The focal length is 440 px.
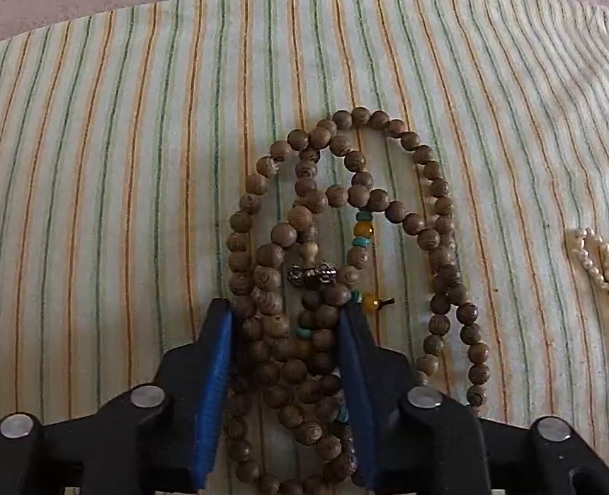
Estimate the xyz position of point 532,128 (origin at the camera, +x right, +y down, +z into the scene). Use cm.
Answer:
(9.3, -4.6, 15.5)

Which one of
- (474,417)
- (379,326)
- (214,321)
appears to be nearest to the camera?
(474,417)

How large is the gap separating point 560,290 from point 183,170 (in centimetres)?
13.6

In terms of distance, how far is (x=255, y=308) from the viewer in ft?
0.404

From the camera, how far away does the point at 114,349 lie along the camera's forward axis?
4.60 inches

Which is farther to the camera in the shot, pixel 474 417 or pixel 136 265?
pixel 136 265

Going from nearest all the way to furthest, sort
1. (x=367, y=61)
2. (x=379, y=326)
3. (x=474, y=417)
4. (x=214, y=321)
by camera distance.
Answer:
(x=474, y=417) → (x=214, y=321) → (x=379, y=326) → (x=367, y=61)

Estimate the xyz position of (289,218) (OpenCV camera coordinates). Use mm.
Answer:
(-4, -9, 129)

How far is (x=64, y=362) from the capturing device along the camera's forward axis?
11.3 cm

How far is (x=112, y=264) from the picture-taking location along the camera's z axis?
4.88 inches

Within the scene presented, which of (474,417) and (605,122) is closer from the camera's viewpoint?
(474,417)

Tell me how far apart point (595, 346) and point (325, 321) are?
10.3cm

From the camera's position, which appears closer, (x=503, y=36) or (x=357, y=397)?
(x=357, y=397)

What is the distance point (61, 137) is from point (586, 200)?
0.658ft

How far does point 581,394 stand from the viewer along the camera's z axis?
0.411 ft

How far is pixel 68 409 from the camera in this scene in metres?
0.109

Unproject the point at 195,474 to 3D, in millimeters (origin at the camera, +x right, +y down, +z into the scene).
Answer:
(-18, 39, 65)

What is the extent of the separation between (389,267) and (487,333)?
0.129ft

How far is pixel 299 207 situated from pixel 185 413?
0.073 meters

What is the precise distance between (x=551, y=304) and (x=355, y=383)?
0.288 feet

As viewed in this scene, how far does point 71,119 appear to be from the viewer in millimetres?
137

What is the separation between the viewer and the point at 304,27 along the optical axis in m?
0.158

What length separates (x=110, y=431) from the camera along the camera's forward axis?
6.5cm
